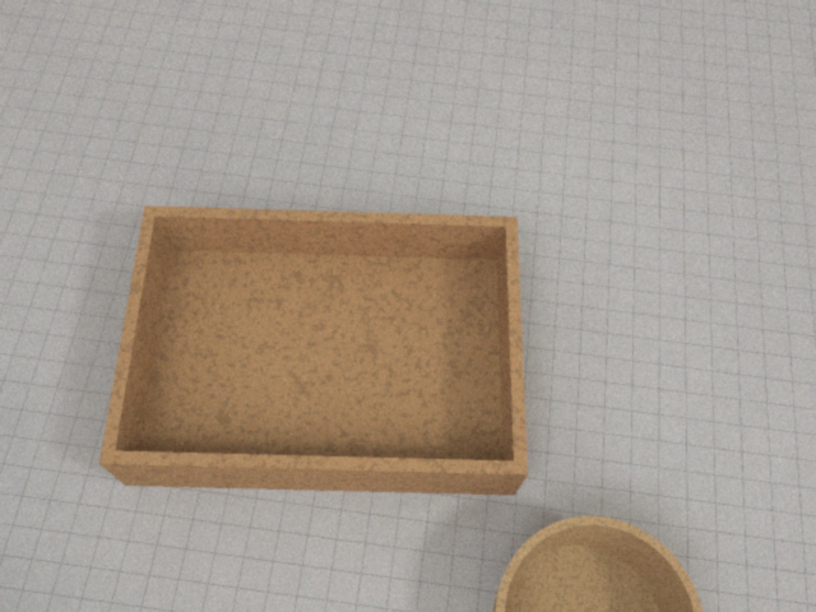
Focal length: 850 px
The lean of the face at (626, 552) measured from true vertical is 5°.
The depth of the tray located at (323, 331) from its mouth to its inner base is 1.0 inches.
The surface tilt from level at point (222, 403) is 0°.
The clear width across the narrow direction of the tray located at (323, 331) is 3.2 inches.
